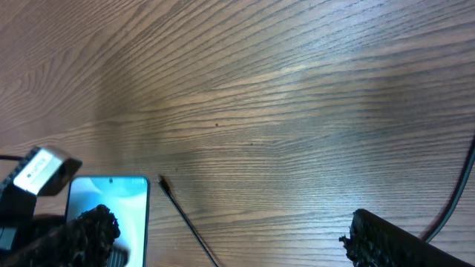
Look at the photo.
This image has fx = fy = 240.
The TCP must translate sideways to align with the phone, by eleven centimetres left.
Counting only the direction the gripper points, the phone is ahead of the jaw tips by twelve centimetres.
